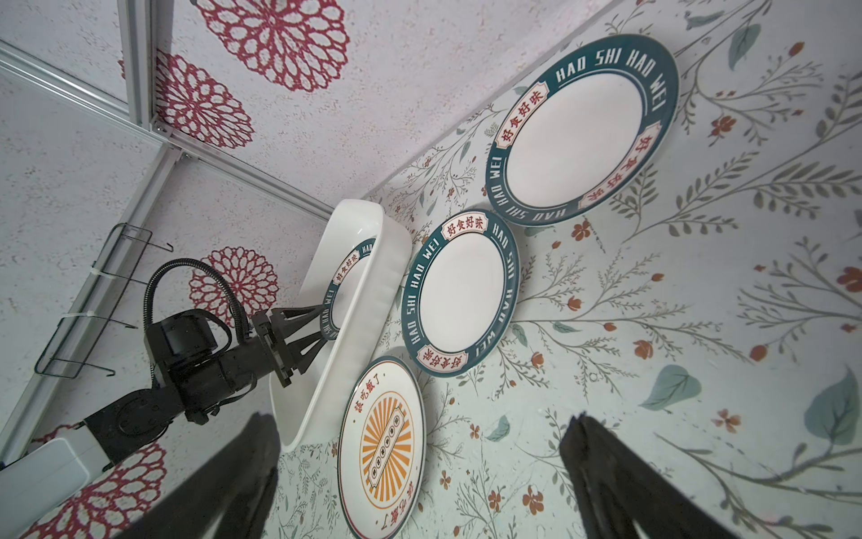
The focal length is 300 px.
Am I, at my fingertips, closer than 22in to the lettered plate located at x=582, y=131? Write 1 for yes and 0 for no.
1

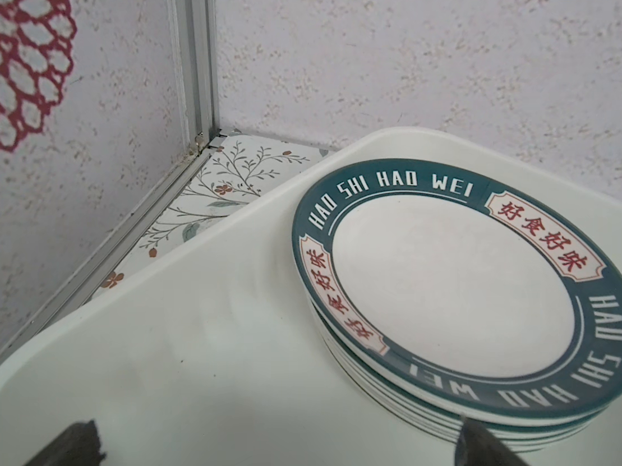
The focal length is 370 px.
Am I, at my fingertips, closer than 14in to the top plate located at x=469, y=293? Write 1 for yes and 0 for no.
1

